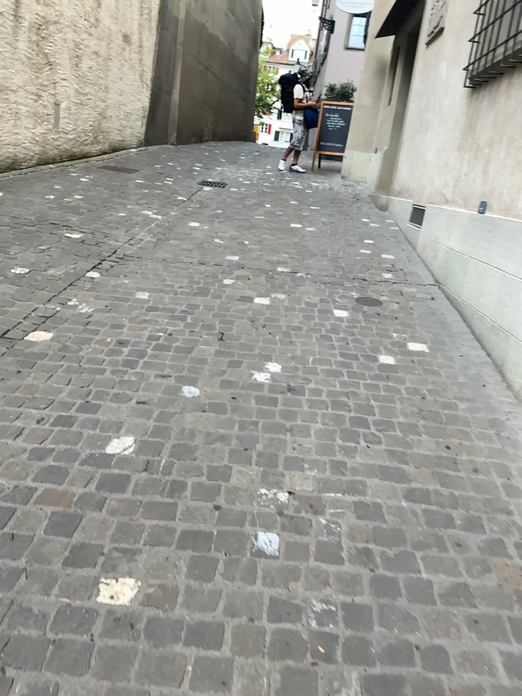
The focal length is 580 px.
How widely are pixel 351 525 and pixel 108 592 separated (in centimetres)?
75

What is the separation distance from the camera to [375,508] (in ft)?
6.28

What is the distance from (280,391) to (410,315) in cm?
141

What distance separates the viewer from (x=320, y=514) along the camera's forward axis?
73.2 inches

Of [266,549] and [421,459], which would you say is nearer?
[266,549]

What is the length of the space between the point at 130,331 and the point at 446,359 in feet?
5.50

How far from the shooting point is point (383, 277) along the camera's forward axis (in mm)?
4398

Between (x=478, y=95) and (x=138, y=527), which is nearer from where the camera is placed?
(x=138, y=527)

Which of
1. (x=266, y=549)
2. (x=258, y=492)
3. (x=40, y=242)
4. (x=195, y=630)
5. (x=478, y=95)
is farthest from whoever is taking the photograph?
(x=40, y=242)

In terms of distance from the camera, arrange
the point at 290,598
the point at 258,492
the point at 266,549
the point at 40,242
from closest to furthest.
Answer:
1. the point at 290,598
2. the point at 266,549
3. the point at 258,492
4. the point at 40,242

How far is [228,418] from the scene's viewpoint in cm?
236

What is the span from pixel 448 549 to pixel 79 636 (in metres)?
1.08

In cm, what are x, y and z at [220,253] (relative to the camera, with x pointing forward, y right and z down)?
(457, -31, -69)

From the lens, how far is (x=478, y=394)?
2756mm

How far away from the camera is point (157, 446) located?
84.1 inches

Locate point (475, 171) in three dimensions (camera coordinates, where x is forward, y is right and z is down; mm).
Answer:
(3715, 1380, -1081)

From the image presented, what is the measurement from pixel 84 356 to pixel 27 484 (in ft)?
3.22

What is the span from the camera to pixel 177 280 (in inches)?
153

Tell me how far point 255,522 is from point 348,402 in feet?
2.97

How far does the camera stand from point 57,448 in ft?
6.77

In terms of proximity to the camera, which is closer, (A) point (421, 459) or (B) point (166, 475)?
(B) point (166, 475)

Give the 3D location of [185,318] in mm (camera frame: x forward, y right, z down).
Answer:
(3299, -427, -126)

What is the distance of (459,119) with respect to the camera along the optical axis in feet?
13.7
